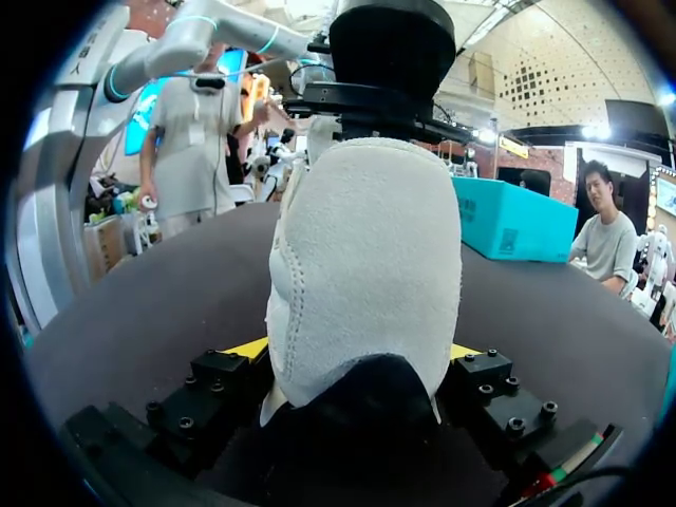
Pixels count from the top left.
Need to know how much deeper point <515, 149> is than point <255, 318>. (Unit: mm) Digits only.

4026

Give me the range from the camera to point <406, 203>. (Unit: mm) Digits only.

57

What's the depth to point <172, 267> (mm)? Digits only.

239

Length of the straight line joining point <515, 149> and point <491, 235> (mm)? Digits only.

6333

